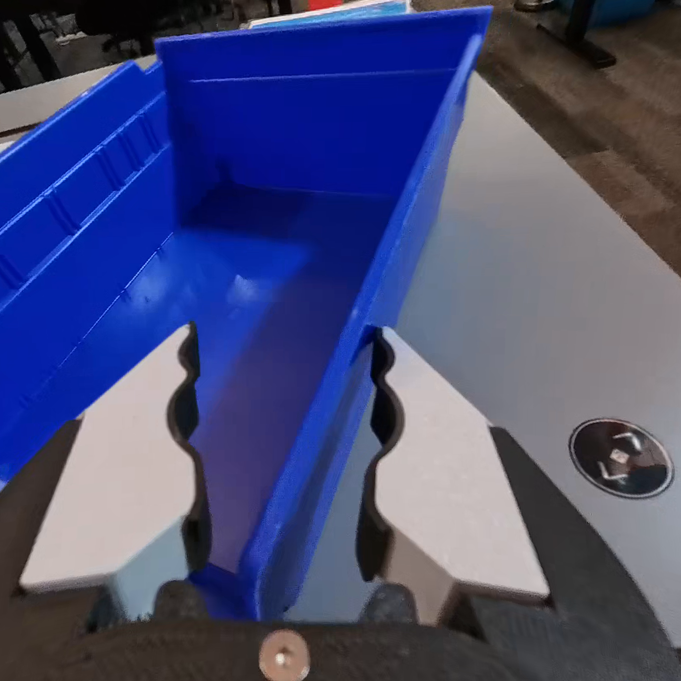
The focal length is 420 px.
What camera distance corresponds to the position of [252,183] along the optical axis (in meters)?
0.342

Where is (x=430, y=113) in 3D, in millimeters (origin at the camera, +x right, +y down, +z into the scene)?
(49, -132, 268)

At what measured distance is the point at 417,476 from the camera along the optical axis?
80 millimetres

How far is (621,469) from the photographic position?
0.181 m

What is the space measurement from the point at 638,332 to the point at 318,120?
221 millimetres

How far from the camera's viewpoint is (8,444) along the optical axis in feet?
0.675

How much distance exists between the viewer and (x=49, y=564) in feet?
0.184

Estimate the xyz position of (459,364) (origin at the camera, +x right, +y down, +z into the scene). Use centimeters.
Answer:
(5.6, 1.4, 22.0)

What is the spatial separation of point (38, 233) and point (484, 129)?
331 mm

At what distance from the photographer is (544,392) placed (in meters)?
0.207

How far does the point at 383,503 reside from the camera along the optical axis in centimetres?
7.3

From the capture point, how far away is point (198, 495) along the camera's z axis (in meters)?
0.070

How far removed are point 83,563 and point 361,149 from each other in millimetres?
290

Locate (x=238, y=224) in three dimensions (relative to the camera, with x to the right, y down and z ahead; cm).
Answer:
(-7.9, -8.5, 31.3)

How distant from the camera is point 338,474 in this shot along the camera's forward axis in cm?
17.0
